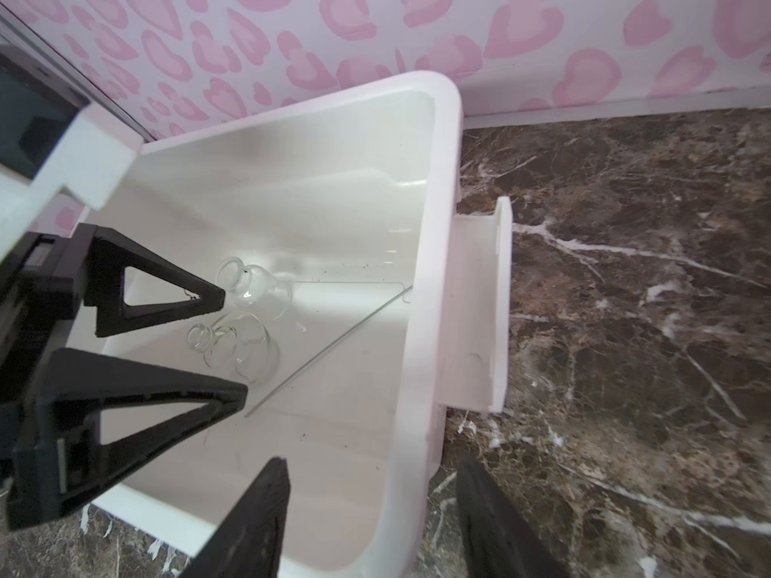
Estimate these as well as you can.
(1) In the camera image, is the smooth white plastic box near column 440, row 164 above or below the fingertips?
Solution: above
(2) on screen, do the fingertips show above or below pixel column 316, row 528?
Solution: above
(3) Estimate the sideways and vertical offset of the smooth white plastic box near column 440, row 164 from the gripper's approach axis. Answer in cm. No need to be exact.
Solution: right: 4 centimetres, up: 7 centimetres
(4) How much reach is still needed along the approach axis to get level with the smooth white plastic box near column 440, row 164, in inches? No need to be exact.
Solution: 4 inches
